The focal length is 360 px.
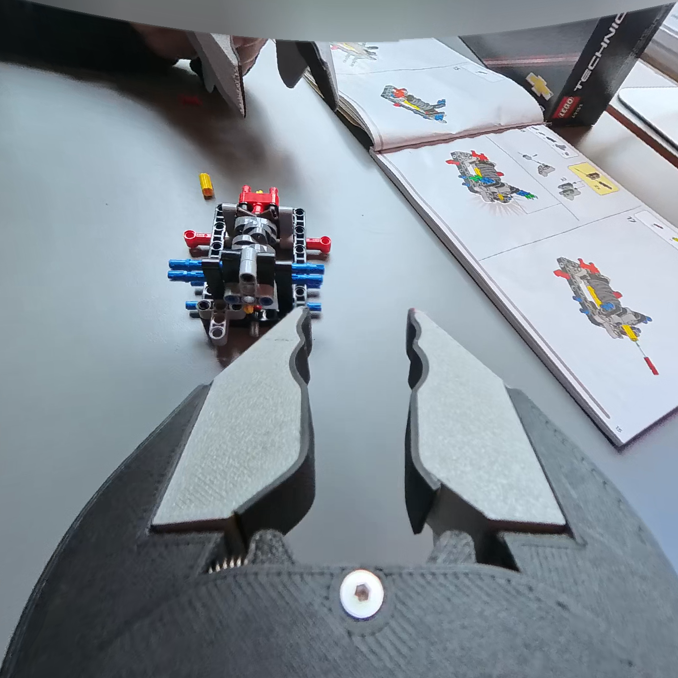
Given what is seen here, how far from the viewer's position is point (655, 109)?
1.292 ft

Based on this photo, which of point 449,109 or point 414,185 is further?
point 449,109

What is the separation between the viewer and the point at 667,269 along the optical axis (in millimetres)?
250

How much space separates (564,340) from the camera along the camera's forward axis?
0.684 ft

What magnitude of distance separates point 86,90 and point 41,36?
0.05 meters

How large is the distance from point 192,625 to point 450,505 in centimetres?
4.4

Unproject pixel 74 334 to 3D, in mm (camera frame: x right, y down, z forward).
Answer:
(-132, -2, 192)

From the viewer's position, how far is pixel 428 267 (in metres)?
0.24

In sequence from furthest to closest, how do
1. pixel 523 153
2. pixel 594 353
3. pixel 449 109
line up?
pixel 449 109, pixel 523 153, pixel 594 353

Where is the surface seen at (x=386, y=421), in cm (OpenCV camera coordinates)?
(2.6, 4.1, 17.8)

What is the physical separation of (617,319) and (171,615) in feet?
0.89

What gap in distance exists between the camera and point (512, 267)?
23.8cm

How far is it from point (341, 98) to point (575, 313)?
0.25 meters

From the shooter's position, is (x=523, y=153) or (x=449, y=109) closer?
(x=523, y=153)

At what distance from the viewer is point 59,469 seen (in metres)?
0.16

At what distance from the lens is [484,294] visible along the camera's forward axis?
0.23 meters

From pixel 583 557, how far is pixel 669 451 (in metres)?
0.19

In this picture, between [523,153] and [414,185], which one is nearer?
[414,185]

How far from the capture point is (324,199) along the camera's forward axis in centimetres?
26.4

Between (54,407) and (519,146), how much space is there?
388mm

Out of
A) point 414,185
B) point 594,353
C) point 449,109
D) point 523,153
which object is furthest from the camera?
point 449,109

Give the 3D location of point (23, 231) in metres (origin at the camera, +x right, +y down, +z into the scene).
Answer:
(-0.182, -0.063, 0.225)

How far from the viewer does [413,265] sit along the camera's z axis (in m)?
0.24
